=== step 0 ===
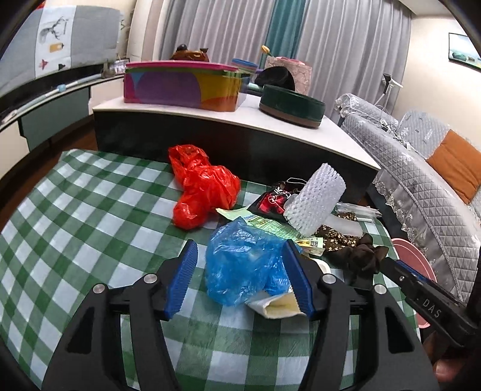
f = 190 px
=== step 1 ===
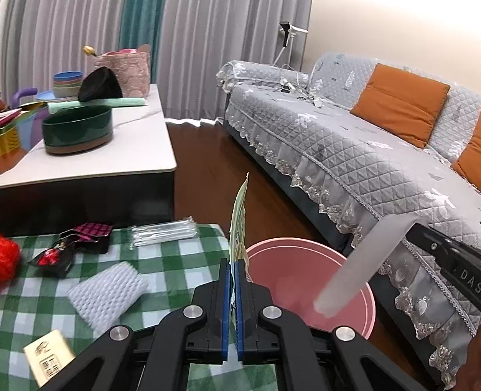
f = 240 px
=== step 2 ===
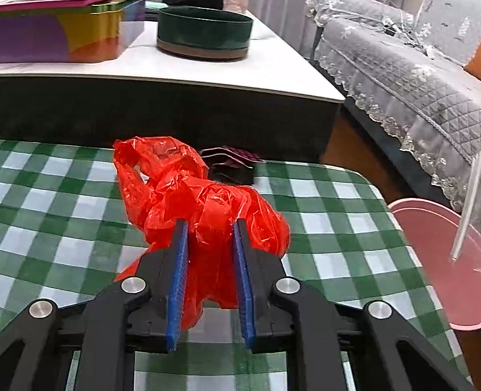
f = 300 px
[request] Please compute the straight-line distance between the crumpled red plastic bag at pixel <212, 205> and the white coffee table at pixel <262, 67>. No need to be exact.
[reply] Approximately 13 in.
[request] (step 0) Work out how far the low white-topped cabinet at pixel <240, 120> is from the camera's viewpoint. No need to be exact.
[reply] Approximately 11 in.
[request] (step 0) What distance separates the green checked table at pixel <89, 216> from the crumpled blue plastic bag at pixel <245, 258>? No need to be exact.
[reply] Approximately 9 in.
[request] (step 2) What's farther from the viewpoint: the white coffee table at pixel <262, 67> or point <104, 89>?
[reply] The white coffee table at pixel <262, 67>.
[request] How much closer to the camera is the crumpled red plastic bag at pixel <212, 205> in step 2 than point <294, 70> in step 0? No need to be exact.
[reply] 20 in.
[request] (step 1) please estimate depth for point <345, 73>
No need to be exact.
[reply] Approximately 55 in.
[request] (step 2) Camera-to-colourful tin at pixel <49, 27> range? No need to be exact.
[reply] Approximately 11 in.
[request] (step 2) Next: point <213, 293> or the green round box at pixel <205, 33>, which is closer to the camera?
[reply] Point <213, 293>.
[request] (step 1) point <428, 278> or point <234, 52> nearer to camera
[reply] Point <428, 278>.
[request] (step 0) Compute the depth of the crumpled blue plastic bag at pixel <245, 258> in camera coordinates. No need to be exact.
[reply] Approximately 5 in.
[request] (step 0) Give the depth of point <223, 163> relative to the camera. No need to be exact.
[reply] Approximately 12 in.
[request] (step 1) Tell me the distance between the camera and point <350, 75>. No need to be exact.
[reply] Approximately 54 in.
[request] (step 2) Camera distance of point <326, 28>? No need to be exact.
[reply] Approximately 57 in.
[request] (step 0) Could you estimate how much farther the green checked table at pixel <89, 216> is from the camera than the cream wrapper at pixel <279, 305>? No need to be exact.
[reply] Approximately 3 in.
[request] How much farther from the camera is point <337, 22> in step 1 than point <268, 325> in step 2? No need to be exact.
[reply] 56 in.
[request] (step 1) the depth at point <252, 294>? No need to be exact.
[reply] Approximately 4 in.
